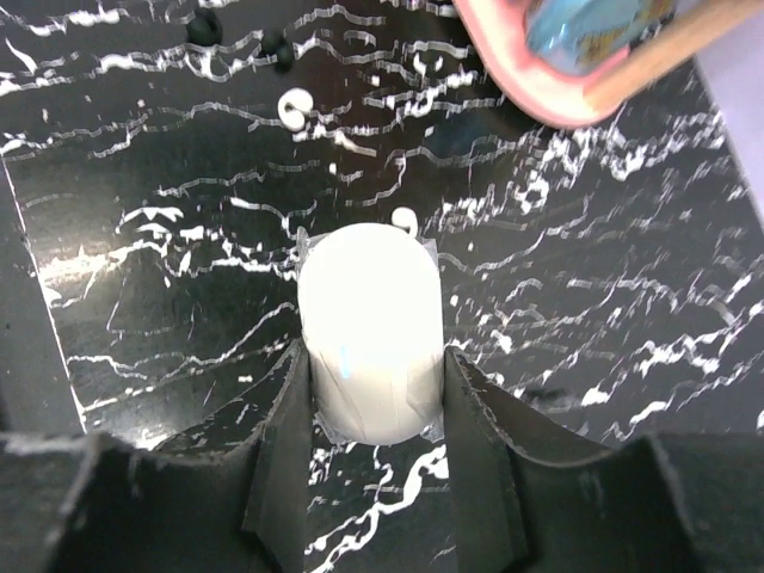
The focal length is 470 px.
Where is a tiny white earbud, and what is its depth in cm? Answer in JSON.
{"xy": [295, 104], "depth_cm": 34.6}
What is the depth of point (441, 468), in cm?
33.4
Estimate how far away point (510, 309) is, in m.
0.384
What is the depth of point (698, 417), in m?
0.445
